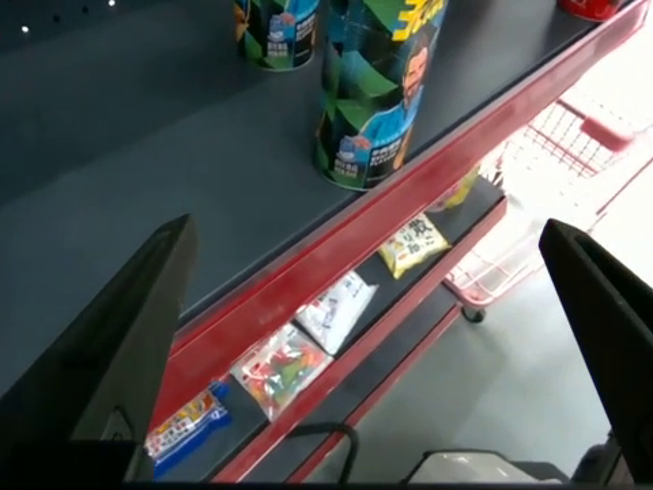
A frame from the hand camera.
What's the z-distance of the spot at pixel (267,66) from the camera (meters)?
The camera is 0.391 m from the spot at pixel (267,66).
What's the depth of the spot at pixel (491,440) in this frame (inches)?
Roughly 45.3 in.
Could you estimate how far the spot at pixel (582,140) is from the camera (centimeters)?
Depth: 79.4 cm.
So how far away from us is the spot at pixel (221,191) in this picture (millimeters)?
Maybe 310 mm.
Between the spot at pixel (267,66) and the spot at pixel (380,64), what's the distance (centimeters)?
My estimate is 16.7 cm.
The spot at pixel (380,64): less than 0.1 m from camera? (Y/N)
N
